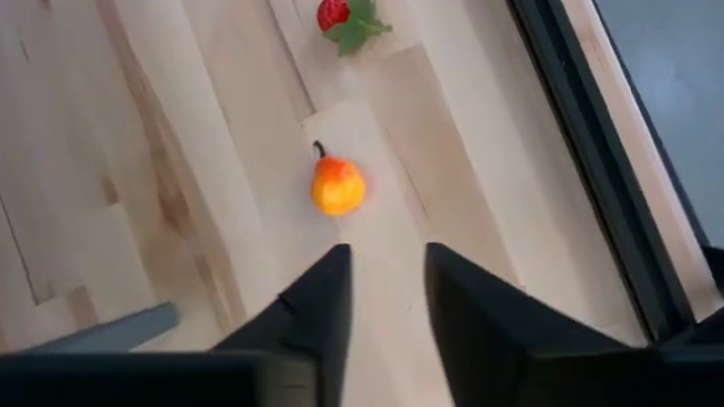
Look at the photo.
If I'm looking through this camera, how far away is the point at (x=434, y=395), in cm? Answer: ~25.6 cm
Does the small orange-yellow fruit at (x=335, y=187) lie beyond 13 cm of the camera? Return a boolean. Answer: True
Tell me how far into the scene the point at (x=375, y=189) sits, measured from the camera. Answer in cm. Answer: ~25.8 cm
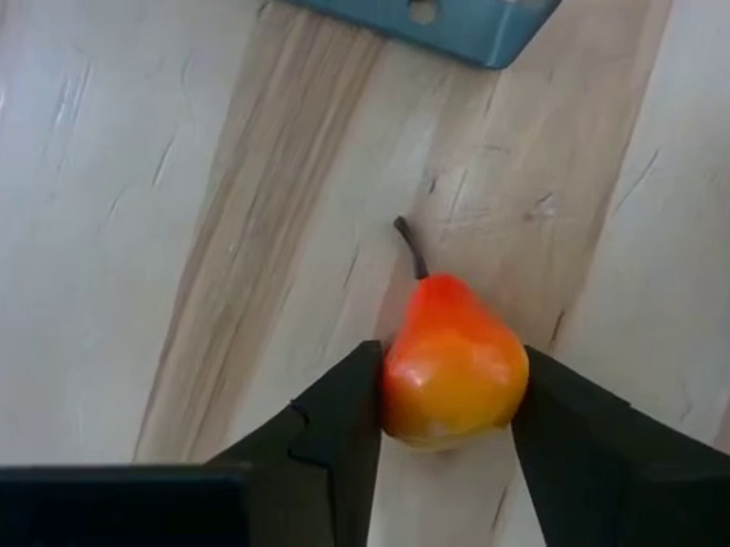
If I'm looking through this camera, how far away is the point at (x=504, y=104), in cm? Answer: ~10.9 cm
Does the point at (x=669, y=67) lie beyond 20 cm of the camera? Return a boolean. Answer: False
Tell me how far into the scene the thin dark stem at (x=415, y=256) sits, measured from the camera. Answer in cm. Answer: ~11.0 cm
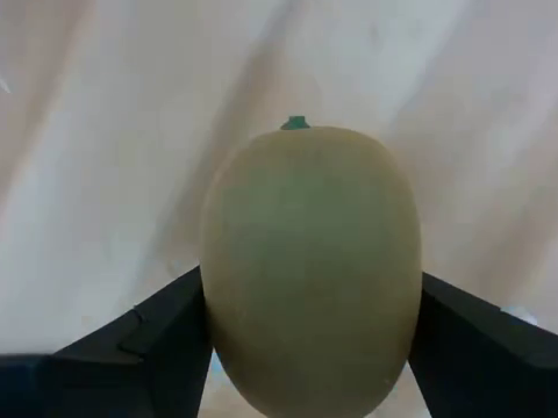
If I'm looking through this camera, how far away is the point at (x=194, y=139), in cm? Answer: ~11.6 cm
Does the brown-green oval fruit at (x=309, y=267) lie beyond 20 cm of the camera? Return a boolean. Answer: False
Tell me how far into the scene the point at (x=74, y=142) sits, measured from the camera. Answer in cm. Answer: ~11.1 cm
